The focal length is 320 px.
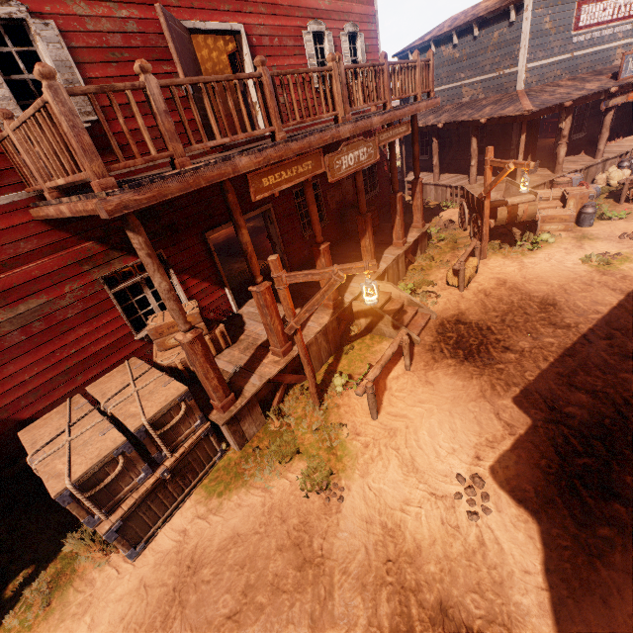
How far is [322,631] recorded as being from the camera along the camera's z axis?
3.75 m

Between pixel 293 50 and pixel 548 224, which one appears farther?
pixel 548 224

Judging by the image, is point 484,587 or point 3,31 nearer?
point 484,587

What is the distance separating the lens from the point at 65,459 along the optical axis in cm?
448

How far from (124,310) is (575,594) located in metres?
8.47

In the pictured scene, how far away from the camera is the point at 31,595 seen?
4.66 metres

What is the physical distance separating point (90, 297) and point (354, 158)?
603cm

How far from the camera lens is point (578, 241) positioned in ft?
33.4

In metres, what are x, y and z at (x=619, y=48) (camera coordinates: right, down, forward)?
(13.43, -11.85, 14.02)

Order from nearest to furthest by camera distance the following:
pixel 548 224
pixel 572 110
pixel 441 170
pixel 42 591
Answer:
pixel 42 591 → pixel 548 224 → pixel 572 110 → pixel 441 170

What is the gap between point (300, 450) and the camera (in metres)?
5.88

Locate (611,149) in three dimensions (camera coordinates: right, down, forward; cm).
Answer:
(1365, -771, 1463)

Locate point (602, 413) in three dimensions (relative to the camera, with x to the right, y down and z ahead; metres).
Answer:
(4.76, 1.62, 5.26)

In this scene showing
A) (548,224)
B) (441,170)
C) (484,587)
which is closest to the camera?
(484,587)

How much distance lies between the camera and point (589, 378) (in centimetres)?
588

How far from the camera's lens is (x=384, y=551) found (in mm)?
4285

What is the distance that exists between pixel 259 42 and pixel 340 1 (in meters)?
4.31

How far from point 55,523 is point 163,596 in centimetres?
277

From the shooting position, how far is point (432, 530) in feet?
14.3

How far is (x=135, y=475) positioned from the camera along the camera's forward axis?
15.8ft

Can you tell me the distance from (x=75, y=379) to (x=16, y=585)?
3.22 meters

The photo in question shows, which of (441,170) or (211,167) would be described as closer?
(211,167)

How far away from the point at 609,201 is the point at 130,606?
18223 mm
